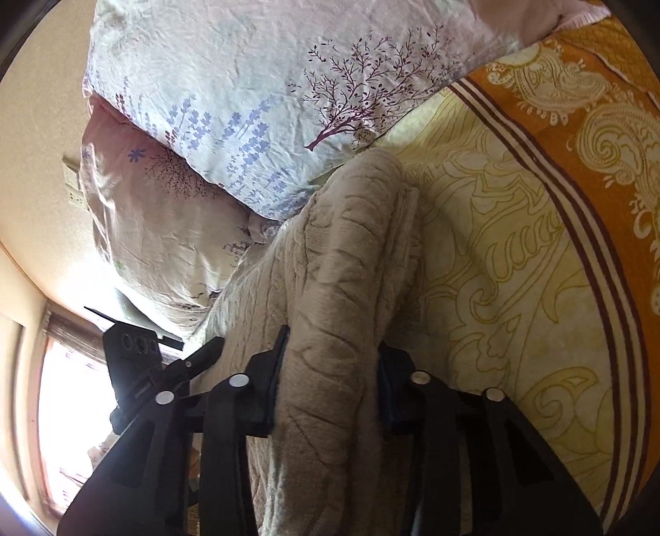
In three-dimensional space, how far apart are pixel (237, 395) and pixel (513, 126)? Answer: 17.4cm
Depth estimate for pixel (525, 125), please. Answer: 8.8cm
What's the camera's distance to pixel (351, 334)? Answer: 8.4cm
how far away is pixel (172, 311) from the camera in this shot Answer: 44.1cm
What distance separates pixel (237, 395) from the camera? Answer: 6.9cm
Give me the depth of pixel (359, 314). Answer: 8.8cm
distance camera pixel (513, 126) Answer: 9.4cm
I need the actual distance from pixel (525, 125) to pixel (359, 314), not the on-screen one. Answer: 13.0cm
